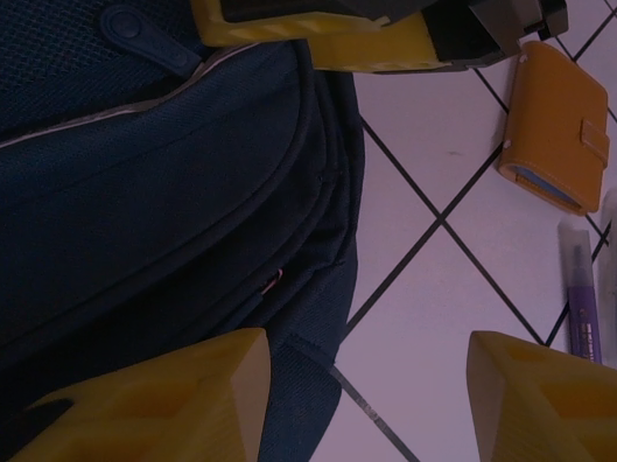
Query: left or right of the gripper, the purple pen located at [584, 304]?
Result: Right.
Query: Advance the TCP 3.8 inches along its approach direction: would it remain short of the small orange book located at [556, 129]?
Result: Yep.
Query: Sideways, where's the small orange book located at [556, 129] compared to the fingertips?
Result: 4.8 inches to the right.
